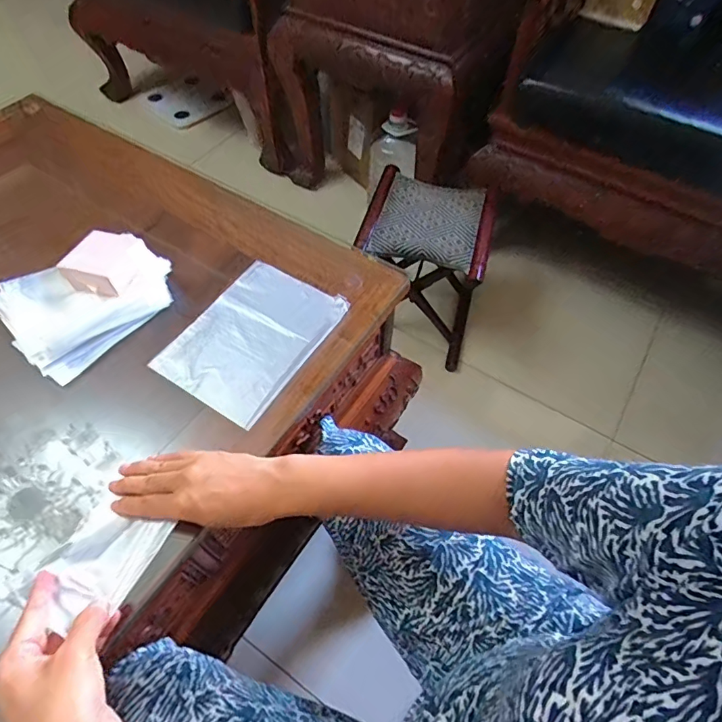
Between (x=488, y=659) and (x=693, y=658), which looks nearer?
(x=693, y=658)

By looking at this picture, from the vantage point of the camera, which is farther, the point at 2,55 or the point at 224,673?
the point at 2,55

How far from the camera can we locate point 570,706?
0.253 meters

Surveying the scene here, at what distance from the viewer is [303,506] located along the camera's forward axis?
420 millimetres

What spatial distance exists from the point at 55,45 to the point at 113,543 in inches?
86.91

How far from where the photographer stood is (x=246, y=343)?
1.831 ft

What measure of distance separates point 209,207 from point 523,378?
848mm

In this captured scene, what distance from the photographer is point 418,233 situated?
1.060 m

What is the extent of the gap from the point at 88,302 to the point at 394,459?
0.408m

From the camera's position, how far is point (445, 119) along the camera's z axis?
1241 millimetres

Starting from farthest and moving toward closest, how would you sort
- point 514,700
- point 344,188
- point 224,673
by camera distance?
point 344,188 > point 224,673 > point 514,700

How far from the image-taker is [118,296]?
0.559 metres

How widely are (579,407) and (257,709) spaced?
974mm

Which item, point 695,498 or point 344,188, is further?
point 344,188

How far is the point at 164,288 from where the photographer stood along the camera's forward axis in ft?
1.933

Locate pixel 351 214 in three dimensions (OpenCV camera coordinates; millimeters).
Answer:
(-32, -512, 1662)

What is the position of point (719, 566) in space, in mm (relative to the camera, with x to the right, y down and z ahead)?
(171, 98, 226)

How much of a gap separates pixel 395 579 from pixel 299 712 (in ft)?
0.542

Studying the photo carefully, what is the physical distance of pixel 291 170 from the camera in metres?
1.667

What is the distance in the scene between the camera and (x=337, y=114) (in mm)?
1497

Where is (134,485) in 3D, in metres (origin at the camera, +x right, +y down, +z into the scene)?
(-0.209, 0.115, 0.438)

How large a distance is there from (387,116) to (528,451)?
122.8cm

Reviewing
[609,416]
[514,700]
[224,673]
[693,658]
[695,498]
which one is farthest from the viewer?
[609,416]
